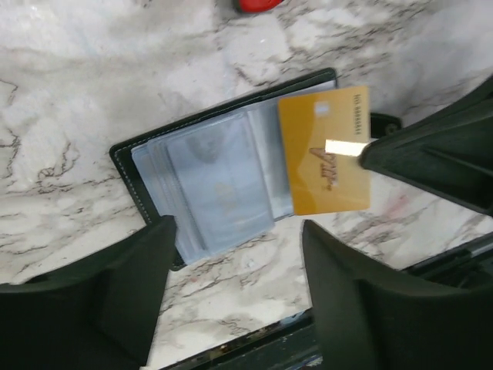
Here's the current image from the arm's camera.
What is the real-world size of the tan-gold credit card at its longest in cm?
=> I'd put the tan-gold credit card at 8.2 centimeters.
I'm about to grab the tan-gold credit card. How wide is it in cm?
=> It's about 5.0 centimeters across.
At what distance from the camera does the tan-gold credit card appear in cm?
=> It's roughly 19.1 centimeters from the lens.
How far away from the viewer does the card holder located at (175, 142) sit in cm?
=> That's 18.0 centimeters.
